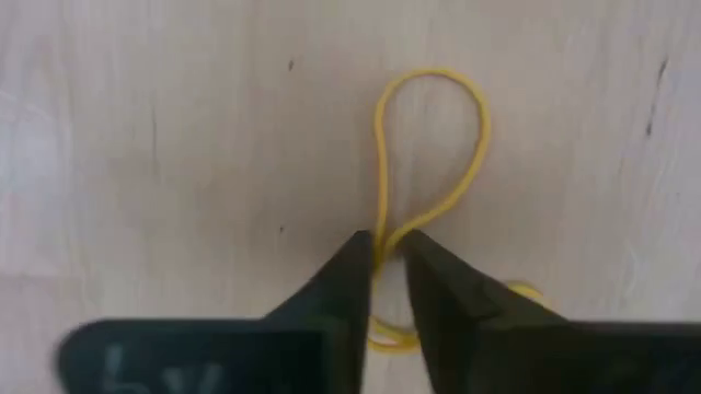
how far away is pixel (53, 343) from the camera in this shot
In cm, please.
About 9.1cm.
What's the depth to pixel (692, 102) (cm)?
About 7.4cm.
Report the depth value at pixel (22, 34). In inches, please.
About 3.0in.
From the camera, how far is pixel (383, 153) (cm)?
About 7.5cm.
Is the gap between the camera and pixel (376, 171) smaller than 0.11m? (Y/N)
Y.
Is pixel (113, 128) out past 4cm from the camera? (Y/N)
Y.
